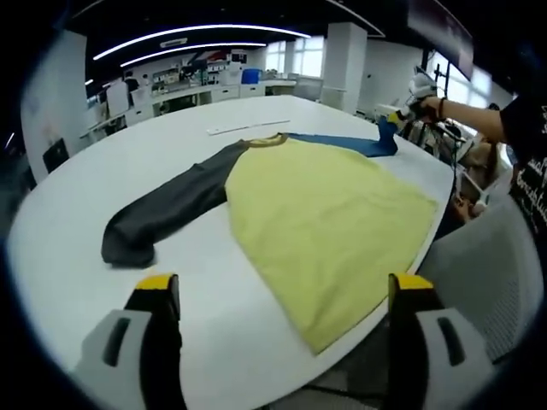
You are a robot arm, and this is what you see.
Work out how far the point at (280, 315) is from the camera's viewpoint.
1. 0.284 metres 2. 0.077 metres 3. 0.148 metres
3. 0.148 metres
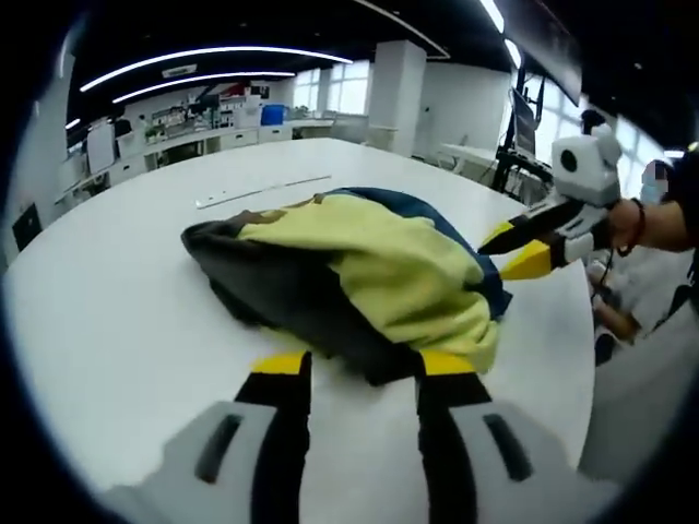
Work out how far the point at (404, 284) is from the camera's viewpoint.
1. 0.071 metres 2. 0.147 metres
2. 0.147 metres
